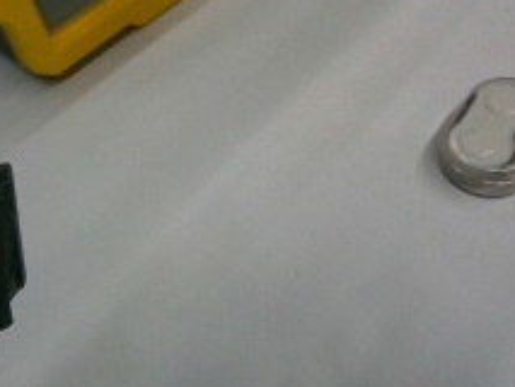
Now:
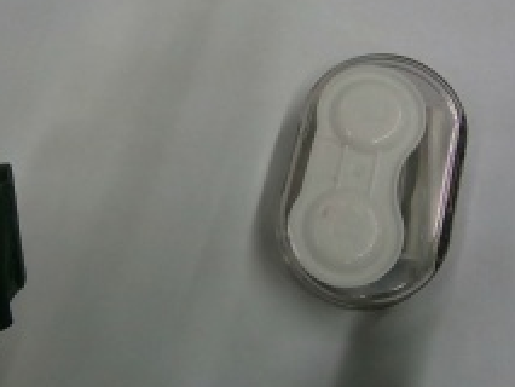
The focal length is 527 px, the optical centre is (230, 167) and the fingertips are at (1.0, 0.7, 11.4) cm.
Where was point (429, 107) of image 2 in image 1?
out of view
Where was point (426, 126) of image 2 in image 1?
out of view
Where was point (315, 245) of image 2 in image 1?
[463, 143]
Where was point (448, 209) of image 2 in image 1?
out of view
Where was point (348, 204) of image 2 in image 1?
[485, 133]
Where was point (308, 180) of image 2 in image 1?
[466, 117]
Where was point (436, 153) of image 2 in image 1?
out of view
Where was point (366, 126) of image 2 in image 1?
[504, 105]
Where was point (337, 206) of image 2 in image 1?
[479, 132]
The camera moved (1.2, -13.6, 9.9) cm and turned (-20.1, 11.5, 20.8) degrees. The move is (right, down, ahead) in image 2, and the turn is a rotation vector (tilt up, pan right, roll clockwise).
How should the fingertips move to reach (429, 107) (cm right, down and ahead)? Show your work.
Match in image 1: out of view, so can't triangulate
Depth by eye ≈ 13.3 cm
Right of the camera = (x − centre x) × depth / focal length = (429 − 230) × 13.3 / 527 = 5.0 cm
Down from the camera = (y − centre y) × depth / focal length = (107 − 167) × 13.3 / 527 = -1.5 cm
Offset = (right, down, depth) − fingertips = (5.0, -1.5, 13.3) − (1.0, 0.7, 11.4) = (4.0, -2.2, 1.9) cm
Would the fingertips close on that exact spot? no
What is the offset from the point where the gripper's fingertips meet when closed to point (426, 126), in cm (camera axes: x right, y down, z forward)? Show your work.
Match in image 1: out of view, so can't triangulate
Depth by eye ≈ 13.1 cm
Right of the camera = (x − centre x) × depth / focal length = (426 − 230) × 13.1 / 527 = 4.9 cm
Down from the camera = (y − centre y) × depth / focal length = (126 − 167) × 13.1 / 527 = -1.0 cm
Offset = (right, down, depth) − fingertips = (4.9, -1.0, 13.1) − (1.0, 0.7, 11.4) = (3.9, -1.7, 1.7) cm
Would the fingertips close on that exact spot? no
